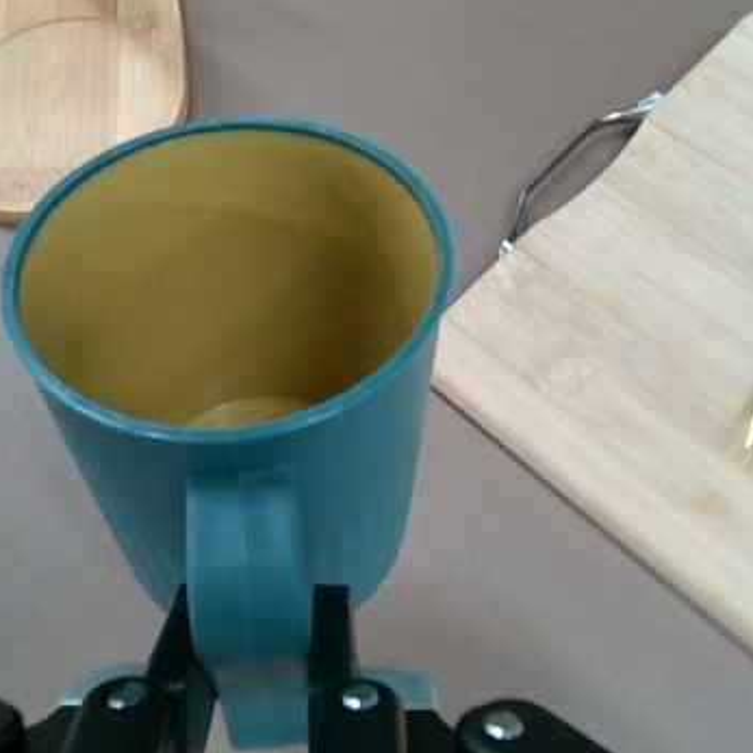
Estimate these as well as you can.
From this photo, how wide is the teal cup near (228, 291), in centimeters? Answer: 7.3 centimeters
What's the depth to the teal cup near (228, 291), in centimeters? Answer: 20.6 centimeters
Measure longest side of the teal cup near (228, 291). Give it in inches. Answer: 4.3 inches
